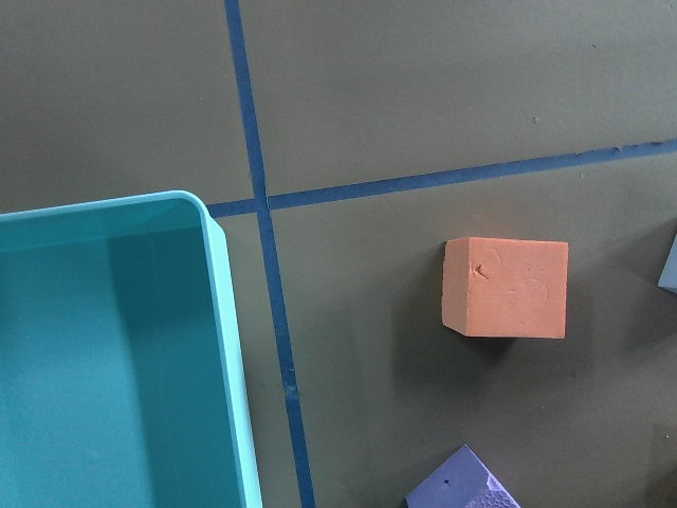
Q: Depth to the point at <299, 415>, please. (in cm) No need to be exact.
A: 35 cm, roughly.
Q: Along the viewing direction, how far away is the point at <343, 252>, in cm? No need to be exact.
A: About 35 cm from the camera.
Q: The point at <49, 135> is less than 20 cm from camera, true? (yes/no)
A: no
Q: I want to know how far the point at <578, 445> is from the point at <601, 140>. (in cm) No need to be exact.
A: 23 cm
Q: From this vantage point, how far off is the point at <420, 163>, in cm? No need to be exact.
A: Roughly 36 cm from the viewpoint.
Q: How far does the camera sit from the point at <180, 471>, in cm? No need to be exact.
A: Maybe 34 cm.
